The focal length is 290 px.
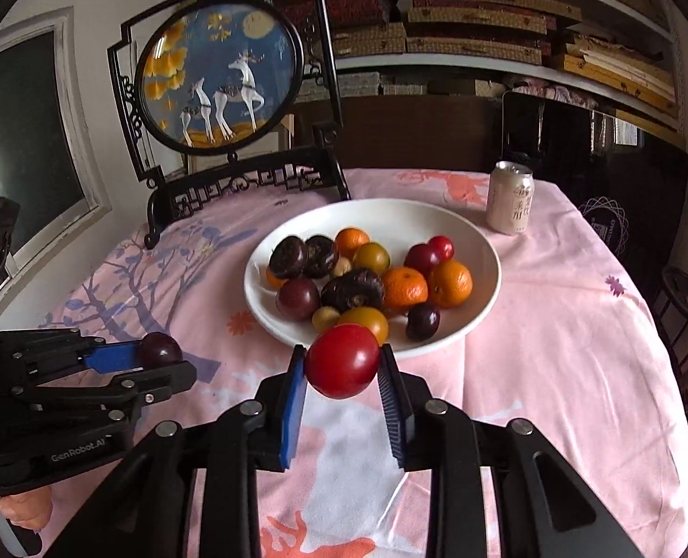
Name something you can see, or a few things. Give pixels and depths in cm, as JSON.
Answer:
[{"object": "red tomato", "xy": [341, 362], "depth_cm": 10.7}, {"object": "plum", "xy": [160, 347], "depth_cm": 13.9}]

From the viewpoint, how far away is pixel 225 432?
65 mm

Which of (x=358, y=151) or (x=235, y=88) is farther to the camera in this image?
(x=358, y=151)

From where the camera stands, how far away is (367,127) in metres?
1.044

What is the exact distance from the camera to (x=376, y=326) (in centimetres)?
20.7

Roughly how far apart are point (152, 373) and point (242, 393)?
0.328ft

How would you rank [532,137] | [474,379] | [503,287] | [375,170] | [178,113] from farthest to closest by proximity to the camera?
[532,137]
[375,170]
[178,113]
[503,287]
[474,379]

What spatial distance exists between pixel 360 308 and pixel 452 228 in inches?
7.16

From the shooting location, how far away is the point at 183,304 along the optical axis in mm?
299

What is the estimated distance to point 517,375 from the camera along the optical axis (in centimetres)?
19.0

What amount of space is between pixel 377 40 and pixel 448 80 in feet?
1.139

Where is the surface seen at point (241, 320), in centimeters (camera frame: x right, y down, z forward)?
(-10.2, 4.1, 27.4)

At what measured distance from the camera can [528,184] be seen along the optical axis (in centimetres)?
30.4

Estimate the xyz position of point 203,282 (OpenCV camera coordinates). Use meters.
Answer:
(-0.171, 0.005, 0.323)

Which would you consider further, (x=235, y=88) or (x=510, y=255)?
(x=235, y=88)

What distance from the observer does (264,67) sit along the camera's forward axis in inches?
14.72

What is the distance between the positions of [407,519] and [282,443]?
126 millimetres

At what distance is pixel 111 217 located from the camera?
3.298 ft
